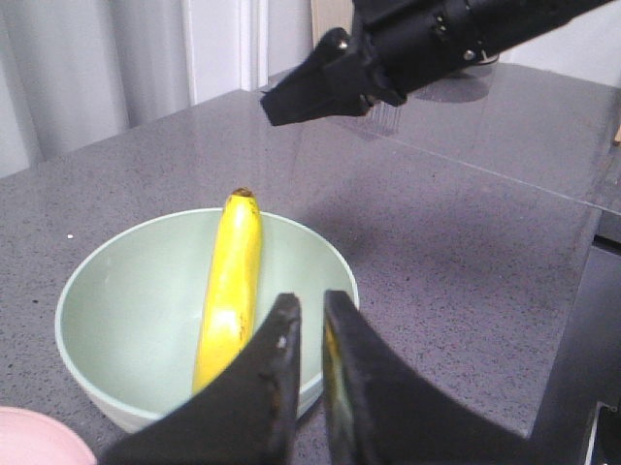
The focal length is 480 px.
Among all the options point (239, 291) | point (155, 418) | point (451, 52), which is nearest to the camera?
point (155, 418)

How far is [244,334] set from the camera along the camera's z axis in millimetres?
337

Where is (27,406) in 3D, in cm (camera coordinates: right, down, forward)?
(-19.9, 13.6, 33.9)

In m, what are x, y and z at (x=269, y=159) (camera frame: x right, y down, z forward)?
(-0.060, -0.077, 0.680)

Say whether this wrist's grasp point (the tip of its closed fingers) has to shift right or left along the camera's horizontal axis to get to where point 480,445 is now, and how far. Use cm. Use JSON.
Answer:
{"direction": "right", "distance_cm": 1.9}

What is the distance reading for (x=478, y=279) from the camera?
50.6 centimetres

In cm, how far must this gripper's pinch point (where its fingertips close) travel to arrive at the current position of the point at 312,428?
26.7

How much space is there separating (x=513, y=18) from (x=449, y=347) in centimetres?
28.4

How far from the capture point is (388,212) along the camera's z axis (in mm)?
596

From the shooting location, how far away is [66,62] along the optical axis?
62.1 centimetres

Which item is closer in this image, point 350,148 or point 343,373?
point 343,373

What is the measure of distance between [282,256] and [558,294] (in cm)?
30.1

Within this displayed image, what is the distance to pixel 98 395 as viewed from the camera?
0.249 m

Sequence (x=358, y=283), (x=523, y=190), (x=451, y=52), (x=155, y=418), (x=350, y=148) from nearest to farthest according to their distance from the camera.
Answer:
1. (x=155, y=418)
2. (x=451, y=52)
3. (x=358, y=283)
4. (x=523, y=190)
5. (x=350, y=148)

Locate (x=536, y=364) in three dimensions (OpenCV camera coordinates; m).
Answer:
(0.196, 0.132, 0.420)

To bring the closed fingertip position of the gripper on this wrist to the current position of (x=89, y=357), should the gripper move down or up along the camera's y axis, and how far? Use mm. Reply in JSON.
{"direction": "down", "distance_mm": 59}

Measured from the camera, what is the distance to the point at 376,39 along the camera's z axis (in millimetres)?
272

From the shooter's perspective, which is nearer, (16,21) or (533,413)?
(533,413)

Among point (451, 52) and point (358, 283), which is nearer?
point (451, 52)

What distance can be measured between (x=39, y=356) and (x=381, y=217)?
0.381 m

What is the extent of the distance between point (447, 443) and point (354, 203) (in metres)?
0.554

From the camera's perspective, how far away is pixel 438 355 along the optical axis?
41.9cm

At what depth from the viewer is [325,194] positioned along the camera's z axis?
61.8 centimetres

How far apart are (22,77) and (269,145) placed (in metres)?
0.320

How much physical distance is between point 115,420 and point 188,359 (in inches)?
4.27

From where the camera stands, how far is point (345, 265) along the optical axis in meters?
0.354

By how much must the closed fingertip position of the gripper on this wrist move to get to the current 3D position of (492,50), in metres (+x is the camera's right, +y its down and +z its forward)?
(0.098, -0.121, 0.145)
